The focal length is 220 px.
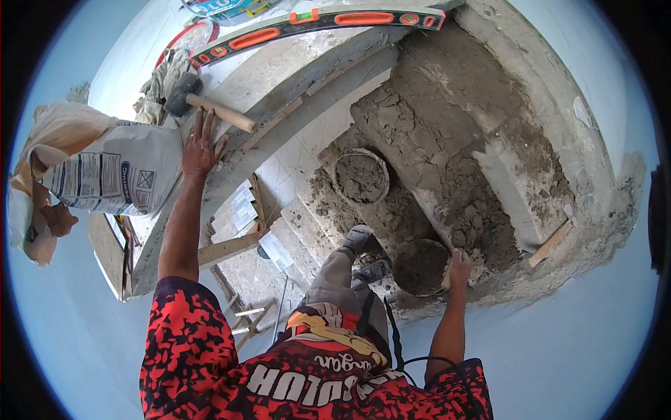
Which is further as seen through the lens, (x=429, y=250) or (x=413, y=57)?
(x=429, y=250)

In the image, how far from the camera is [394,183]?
0.949 meters

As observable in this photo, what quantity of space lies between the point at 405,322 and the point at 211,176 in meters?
0.958

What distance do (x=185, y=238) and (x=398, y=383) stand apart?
15.48 inches

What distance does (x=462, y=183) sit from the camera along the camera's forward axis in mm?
705

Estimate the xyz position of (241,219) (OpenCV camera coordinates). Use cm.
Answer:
(-127.7, 0.3, 272.4)

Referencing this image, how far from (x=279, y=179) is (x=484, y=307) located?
3.466 m

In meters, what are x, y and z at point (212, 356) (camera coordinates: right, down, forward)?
(-0.133, 0.149, 0.170)

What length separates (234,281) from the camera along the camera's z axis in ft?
8.597

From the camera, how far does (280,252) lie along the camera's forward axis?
6.969 ft

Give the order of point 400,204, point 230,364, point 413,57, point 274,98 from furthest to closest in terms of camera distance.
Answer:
point 400,204 > point 413,57 > point 274,98 > point 230,364

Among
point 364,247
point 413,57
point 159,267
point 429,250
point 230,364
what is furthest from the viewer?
point 364,247

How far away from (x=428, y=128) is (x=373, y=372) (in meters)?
0.764

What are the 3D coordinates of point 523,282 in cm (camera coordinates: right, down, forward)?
(65.8, 22.1, 51.6)

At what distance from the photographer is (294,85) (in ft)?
1.375

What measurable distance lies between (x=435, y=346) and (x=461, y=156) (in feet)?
2.111

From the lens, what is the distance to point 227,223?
2966mm

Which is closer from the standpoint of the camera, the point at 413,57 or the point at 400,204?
the point at 413,57

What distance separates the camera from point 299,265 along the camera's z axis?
1910mm

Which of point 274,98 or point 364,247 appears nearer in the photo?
point 274,98

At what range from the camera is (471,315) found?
21.96 inches

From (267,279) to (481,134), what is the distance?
2.553m

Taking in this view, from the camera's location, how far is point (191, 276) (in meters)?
0.269
